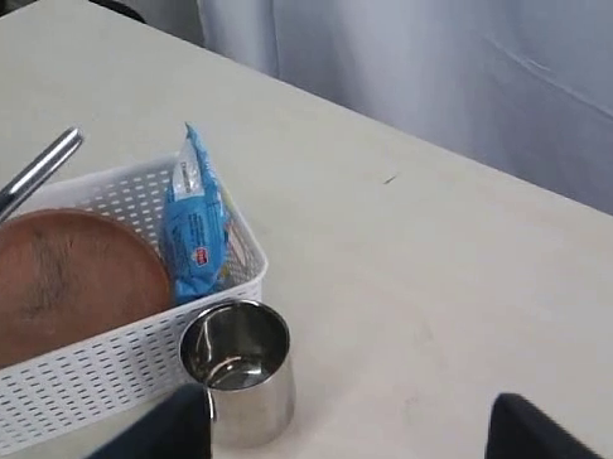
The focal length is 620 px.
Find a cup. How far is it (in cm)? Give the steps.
Location: (235, 347)
Edges: (230, 302), (245, 446)
Apparent span = √((245 − 230)² + (446 − 302)²) = 145 px
Actual span ≈ 9.6 cm
Depth = focal length × actual span / apparent span = 620 × 9.6 / 145 = 41.0 cm
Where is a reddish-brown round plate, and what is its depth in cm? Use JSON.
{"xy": [58, 278], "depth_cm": 42.6}
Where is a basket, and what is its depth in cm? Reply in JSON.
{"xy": [19, 406], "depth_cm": 37.0}
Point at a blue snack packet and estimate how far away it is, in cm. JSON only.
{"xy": [196, 213], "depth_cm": 40.0}
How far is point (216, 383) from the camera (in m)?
0.409
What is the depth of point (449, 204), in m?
0.566
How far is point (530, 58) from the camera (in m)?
0.819
